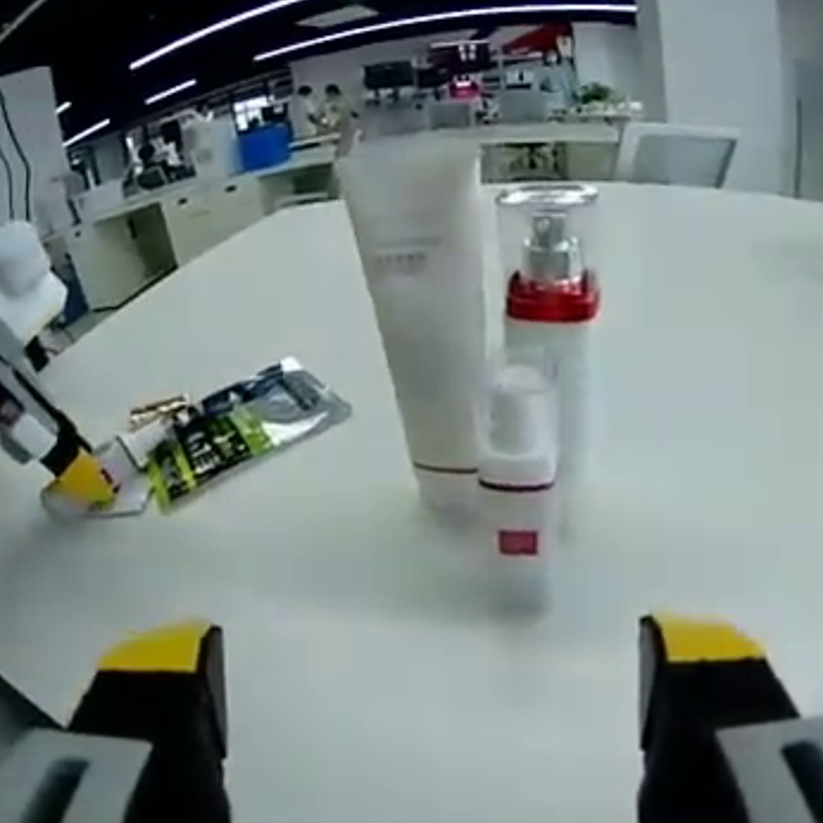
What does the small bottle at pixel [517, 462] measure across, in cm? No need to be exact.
3 centimeters
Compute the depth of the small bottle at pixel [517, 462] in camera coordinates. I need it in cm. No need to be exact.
17 centimeters
